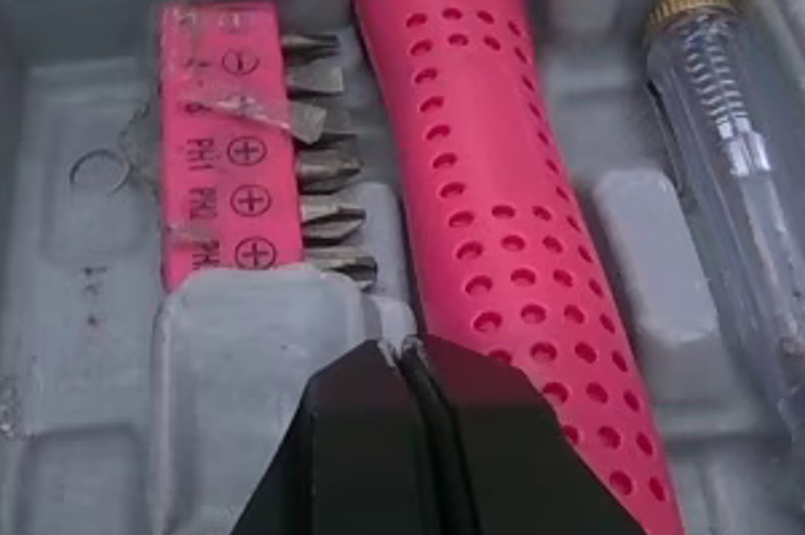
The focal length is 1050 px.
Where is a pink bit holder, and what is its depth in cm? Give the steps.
Pixel: (509, 268)
Endpoints: (420, 302), (591, 248)
Size in pixels = sqrt((591 - 420)^2 + (302 - 248)^2) = 179 px
True size: about 2.0 cm
Depth = focal length * true size / size in pixels = 1050 * 2.0 / 179 = 11.7 cm
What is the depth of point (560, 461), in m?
0.075
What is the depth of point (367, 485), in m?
0.071
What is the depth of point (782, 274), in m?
0.118
